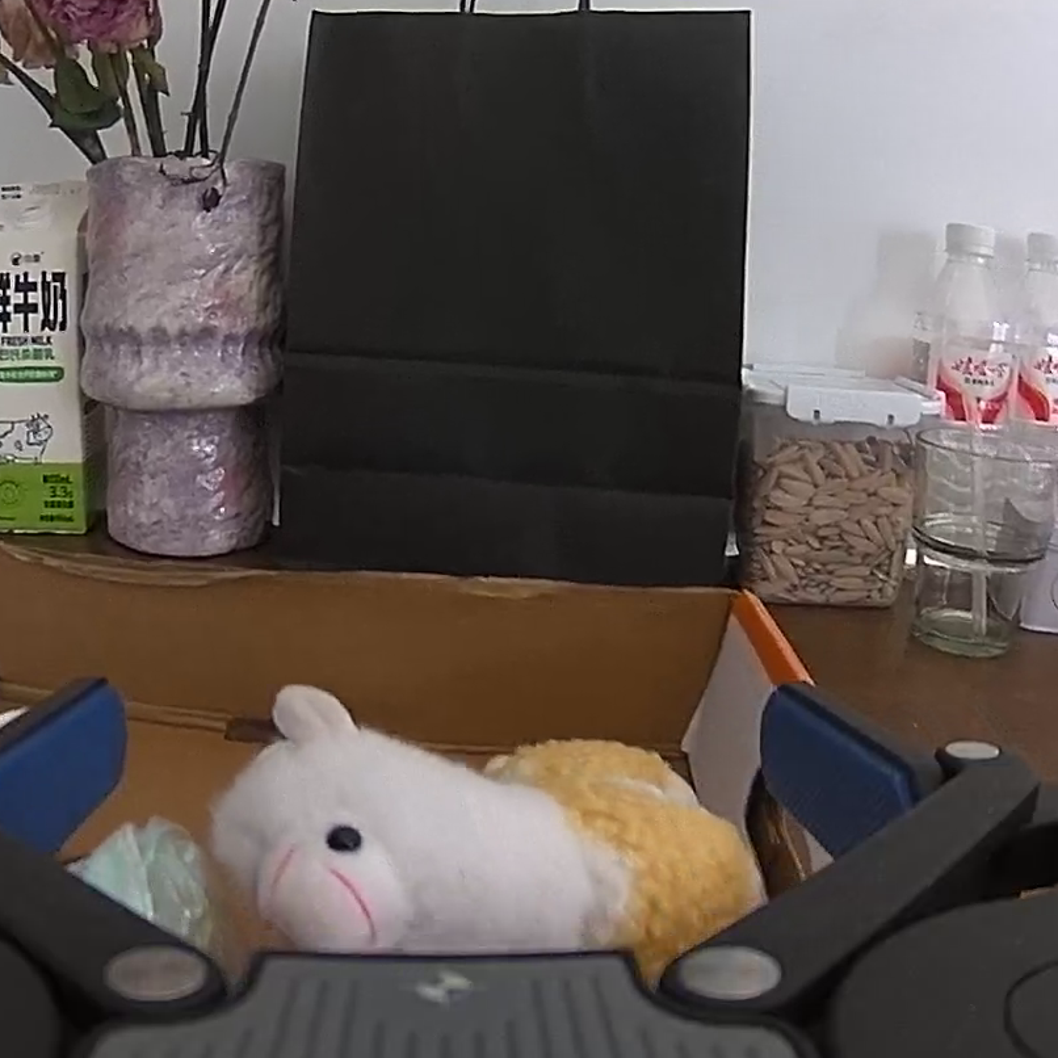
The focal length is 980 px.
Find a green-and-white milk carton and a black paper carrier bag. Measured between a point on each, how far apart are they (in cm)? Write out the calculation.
Green-and-white milk carton: at (33, 257), depth ≈ 58.5 cm
Black paper carrier bag: at (513, 305), depth ≈ 52.8 cm
Offset in the image plane ≈ 30.8 cm
Depth offset = 58.5 - 52.8 = 5.7 cm
Distance = √(offset in the image plane² + depth offset²) = √(30.8² + 5.7²) = 31.3 cm
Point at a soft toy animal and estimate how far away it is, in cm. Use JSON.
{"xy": [361, 843], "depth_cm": 17.7}
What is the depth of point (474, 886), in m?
0.177
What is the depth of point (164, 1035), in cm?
4.9
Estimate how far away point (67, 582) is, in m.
0.368
